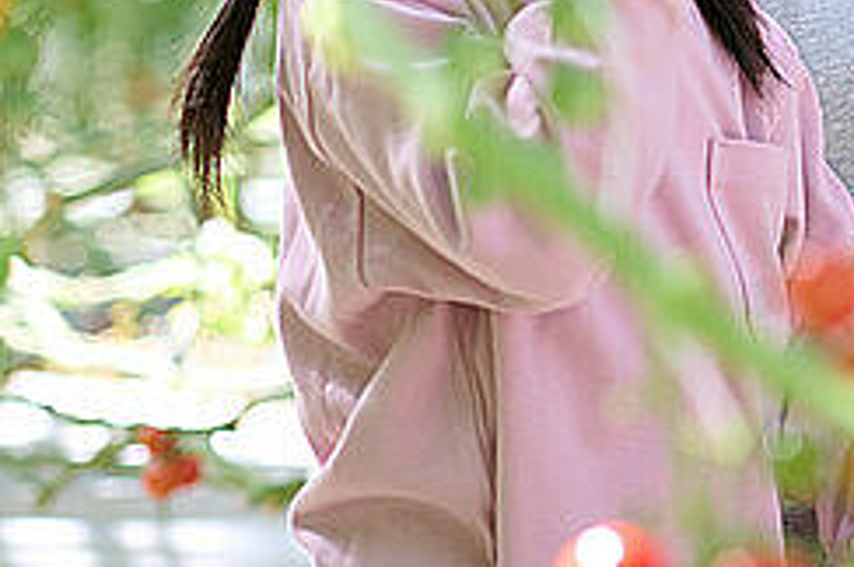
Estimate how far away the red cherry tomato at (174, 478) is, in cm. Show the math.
Opposite edges: (140, 477), (201, 477)
Actual size ≈ 3.6 cm
Size in pixels = 201 - 140 = 61 px
Focal length ≈ 6400 px
Distance = focal length * actual size / size in pixels = 6400 * 3.6 / 61 = 377.7 cm
